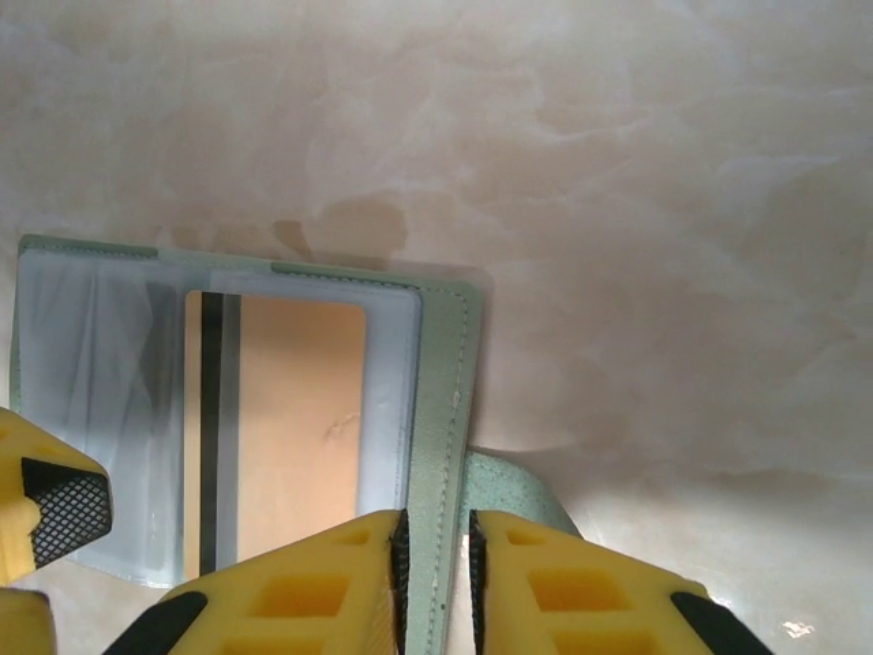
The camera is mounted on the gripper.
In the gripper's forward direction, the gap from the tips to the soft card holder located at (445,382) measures 47 mm.
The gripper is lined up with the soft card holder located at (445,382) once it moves 2 mm right and 3 mm up.
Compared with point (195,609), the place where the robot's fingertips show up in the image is higher.
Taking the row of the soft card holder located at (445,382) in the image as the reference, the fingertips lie below it.
